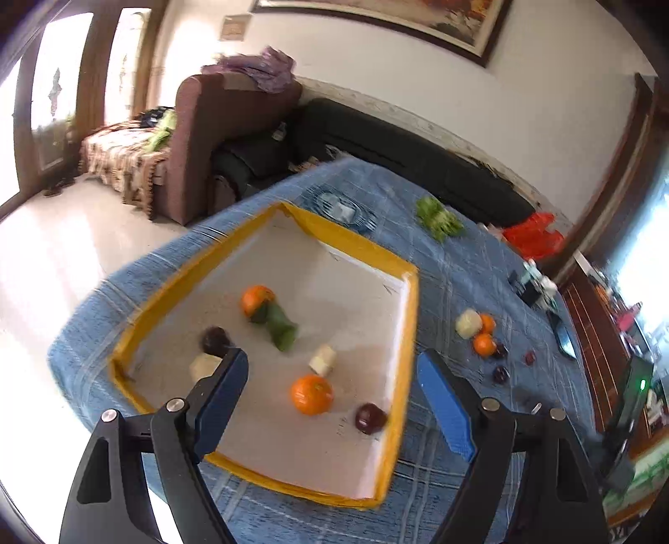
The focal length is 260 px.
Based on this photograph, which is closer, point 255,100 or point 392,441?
point 392,441

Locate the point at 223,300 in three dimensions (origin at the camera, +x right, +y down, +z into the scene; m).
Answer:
(-0.115, 0.020, 0.251)

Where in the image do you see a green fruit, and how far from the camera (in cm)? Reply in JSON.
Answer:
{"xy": [281, 327], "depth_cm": 23.5}

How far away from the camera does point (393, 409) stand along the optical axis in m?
0.206

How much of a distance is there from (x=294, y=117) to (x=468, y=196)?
49.51 inches

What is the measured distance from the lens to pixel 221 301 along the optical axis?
0.249 m

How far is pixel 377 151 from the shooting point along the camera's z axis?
4.761ft

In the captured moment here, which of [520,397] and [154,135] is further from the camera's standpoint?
[154,135]

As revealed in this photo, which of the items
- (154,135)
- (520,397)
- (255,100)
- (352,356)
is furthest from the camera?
(154,135)

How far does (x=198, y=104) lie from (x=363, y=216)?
1.045m

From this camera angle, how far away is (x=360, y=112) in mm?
1445

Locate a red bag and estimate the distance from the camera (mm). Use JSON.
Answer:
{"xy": [533, 234], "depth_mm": 1034}

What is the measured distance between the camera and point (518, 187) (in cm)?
138.9

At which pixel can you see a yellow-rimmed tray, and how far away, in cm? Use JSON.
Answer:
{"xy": [408, 318], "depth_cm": 29.9}

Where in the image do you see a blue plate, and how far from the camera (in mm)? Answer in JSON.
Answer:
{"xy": [341, 209], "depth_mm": 486}

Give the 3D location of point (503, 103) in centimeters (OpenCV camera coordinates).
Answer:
(113.9, -118.6, 112.5)

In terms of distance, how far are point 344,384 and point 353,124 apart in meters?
1.636

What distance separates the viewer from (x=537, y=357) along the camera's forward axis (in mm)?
372

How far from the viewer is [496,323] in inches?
15.75

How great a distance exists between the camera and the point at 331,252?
378 mm

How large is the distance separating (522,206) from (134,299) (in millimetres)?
1904
